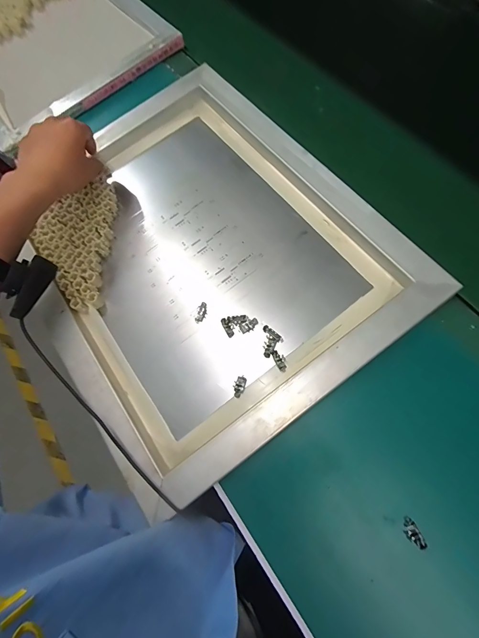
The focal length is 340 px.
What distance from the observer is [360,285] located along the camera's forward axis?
0.413 metres

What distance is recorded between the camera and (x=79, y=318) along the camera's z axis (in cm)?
44.3

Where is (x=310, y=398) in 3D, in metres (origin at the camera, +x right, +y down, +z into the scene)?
(0.075, 0.084, 0.353)

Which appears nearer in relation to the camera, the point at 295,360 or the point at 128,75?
the point at 295,360

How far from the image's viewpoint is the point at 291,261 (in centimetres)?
43.7

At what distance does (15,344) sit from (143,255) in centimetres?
108.4

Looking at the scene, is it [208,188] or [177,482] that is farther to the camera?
[208,188]

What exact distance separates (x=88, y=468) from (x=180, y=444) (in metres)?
0.910

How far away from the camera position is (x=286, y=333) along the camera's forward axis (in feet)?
1.349

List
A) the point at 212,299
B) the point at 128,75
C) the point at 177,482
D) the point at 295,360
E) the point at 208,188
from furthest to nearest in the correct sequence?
the point at 128,75, the point at 208,188, the point at 212,299, the point at 295,360, the point at 177,482

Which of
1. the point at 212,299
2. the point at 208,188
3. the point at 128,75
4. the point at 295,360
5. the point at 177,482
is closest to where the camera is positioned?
the point at 177,482

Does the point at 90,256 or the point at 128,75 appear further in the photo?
the point at 128,75

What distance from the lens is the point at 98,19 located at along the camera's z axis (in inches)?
28.38

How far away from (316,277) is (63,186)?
0.332 m

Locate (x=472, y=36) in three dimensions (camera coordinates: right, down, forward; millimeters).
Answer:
(403, -491, 584)

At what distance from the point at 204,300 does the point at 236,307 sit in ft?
0.141

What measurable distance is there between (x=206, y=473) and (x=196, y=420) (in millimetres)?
62

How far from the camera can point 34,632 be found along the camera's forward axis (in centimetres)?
19.1

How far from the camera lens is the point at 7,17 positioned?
698 mm

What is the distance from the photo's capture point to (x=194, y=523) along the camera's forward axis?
0.360 metres

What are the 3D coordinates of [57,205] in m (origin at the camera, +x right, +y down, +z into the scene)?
(-0.264, -0.165, 0.488)

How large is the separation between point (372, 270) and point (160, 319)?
0.898ft

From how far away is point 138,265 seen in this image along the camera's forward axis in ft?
1.530
